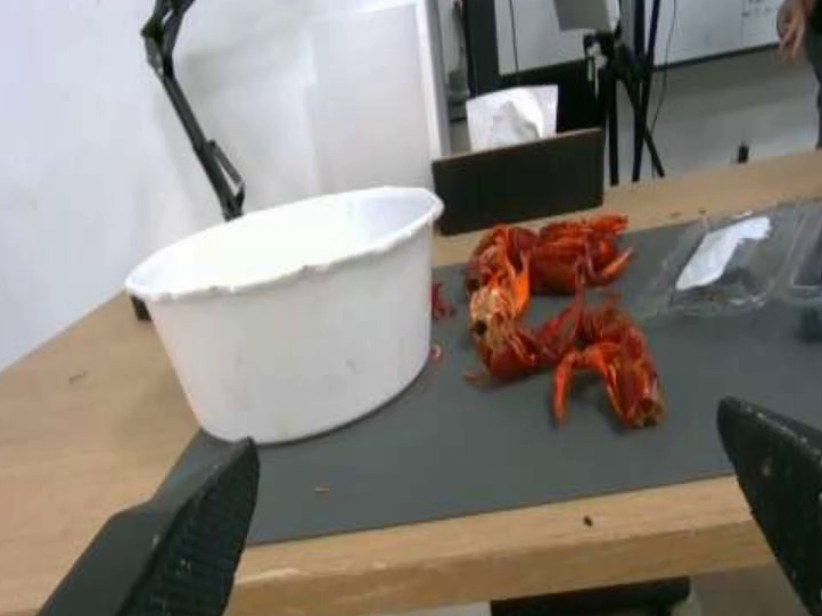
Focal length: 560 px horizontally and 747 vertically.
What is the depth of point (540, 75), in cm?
256.6
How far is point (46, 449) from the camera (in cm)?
43.1
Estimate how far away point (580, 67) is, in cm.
240.3
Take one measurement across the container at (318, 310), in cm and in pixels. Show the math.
True span: about 18.2 cm
Edges: (172, 365), (430, 269)
Span in the image = sqrt((430 - 172)^2 + (365 - 269)^2) = 275 px
